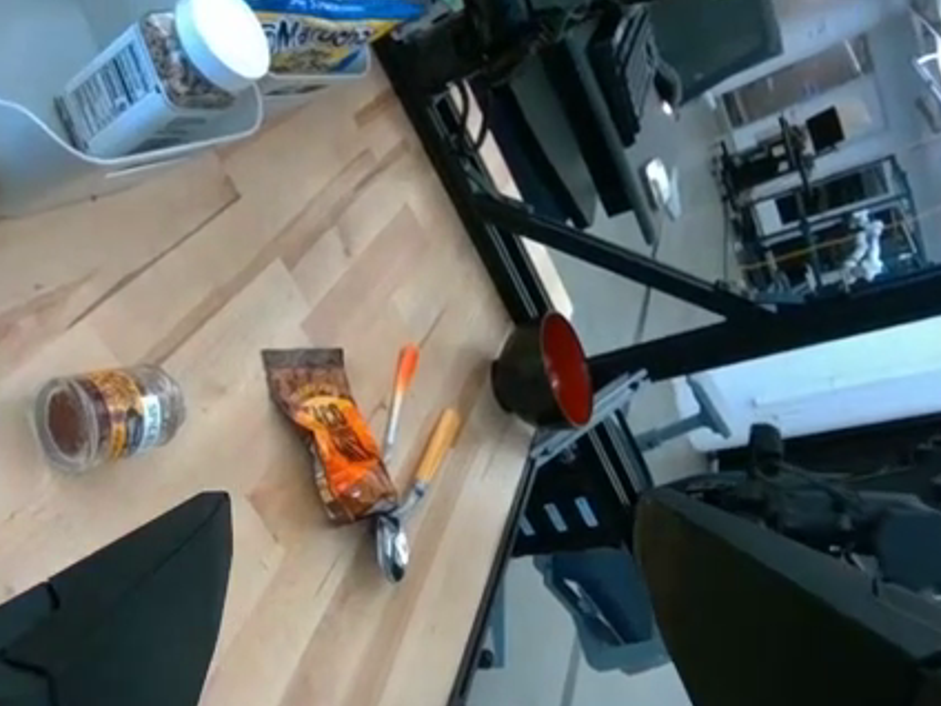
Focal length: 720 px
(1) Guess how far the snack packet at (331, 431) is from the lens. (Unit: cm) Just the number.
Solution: 45.8
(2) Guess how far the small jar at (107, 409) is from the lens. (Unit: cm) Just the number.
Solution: 30.1
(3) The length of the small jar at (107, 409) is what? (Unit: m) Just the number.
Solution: 0.064
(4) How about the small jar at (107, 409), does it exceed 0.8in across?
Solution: yep
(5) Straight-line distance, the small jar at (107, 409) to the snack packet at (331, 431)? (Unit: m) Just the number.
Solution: 0.179
